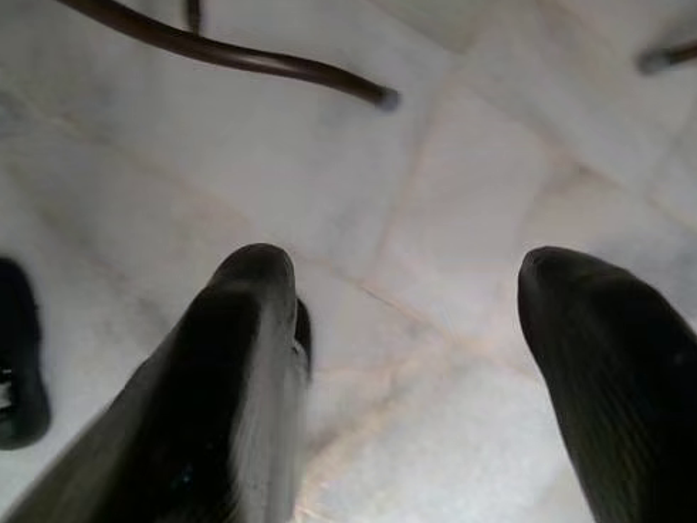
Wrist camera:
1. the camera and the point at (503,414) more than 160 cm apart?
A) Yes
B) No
B
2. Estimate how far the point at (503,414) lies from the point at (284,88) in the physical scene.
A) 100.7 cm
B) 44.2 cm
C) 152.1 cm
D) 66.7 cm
B
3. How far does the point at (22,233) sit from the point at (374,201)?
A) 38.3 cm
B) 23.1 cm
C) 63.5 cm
A
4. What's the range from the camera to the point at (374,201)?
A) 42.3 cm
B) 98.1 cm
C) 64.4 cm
C
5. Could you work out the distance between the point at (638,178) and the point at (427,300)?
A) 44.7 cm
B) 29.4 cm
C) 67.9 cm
B
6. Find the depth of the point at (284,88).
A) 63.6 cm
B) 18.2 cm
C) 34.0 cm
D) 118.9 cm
A
